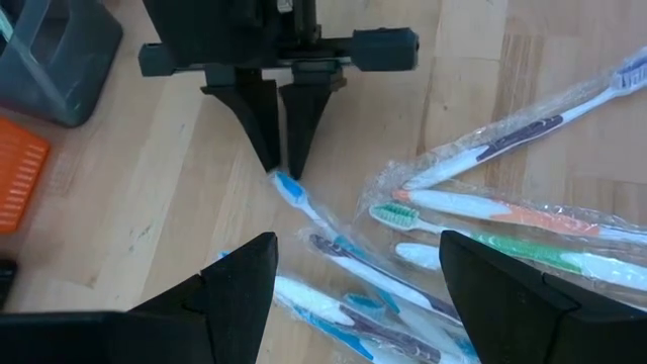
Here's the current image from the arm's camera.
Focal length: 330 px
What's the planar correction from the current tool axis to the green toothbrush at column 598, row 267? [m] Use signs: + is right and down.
[0.15, 0.05]

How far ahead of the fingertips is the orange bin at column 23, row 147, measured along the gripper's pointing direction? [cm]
19

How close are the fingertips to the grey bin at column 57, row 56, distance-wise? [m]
0.31

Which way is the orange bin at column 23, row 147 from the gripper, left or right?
left

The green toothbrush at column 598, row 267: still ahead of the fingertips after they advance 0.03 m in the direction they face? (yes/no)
Yes.

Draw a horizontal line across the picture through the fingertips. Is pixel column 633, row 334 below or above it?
Below.

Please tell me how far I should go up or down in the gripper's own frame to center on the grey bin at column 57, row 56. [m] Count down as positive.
-0.06

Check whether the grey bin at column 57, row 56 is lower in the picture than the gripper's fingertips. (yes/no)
No.

